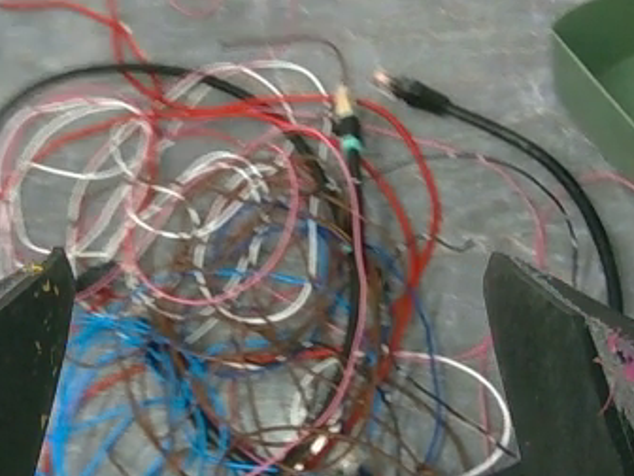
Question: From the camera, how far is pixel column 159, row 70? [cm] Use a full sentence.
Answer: The range from the camera to pixel column 159, row 70 is 46cm.

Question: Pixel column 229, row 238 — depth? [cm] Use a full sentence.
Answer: Along the camera's viewing axis, pixel column 229, row 238 is 39cm out.

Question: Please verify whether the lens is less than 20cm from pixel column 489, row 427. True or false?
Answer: False

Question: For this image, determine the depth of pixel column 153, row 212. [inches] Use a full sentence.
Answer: Pixel column 153, row 212 is at a depth of 16in.

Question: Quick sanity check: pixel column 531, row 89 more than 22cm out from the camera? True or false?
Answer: True

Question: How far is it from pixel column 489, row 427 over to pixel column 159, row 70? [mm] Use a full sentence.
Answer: The segment joining pixel column 489, row 427 and pixel column 159, row 70 has a length of 286mm.

